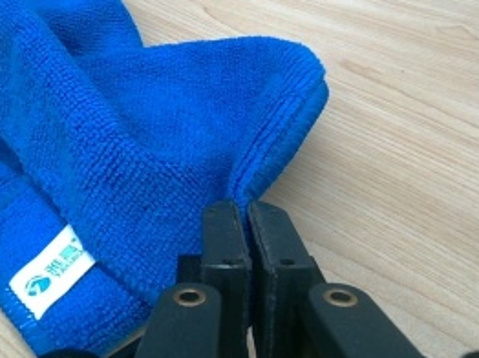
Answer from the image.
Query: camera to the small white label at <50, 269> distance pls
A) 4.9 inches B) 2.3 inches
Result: A)
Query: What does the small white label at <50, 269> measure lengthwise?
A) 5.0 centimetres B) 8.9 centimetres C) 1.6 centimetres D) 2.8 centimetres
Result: D)
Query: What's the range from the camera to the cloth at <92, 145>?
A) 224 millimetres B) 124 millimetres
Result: B)
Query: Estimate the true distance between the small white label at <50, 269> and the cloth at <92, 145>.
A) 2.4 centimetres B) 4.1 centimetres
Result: B)
